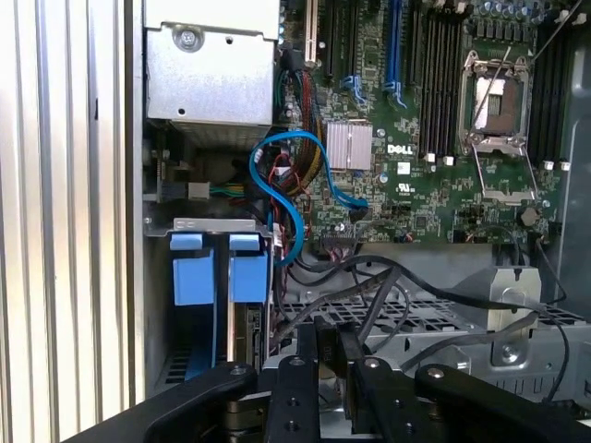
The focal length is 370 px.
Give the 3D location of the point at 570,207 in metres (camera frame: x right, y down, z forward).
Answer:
(0.299, -0.021, 0.393)

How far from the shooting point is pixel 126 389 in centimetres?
34.4

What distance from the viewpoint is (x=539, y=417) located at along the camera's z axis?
0.081 metres

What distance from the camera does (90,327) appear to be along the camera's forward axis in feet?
1.093

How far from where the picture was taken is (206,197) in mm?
253

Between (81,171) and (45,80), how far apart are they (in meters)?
0.081

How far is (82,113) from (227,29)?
0.205 m

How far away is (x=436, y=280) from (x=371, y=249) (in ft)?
0.280

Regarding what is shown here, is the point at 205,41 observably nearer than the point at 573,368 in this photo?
Yes

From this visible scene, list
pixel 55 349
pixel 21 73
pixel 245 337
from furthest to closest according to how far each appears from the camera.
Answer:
pixel 55 349
pixel 21 73
pixel 245 337

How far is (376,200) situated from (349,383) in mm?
264

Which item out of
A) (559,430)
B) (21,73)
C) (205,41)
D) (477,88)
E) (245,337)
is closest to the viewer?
(559,430)

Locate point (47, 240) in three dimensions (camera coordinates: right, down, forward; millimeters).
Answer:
(-219, 12, 321)

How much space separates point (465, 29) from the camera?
14.06 inches

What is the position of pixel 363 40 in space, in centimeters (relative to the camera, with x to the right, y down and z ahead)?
(6.4, -17.4, 33.9)

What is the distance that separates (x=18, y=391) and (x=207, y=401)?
0.339 m

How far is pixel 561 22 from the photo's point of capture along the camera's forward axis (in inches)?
14.40

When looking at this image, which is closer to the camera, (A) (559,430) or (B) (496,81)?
(A) (559,430)

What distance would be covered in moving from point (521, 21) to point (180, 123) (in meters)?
0.372

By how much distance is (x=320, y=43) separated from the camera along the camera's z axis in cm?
32.3

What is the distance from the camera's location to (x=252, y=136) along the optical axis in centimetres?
22.6

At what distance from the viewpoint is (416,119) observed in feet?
1.176

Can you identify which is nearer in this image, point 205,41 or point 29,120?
point 205,41
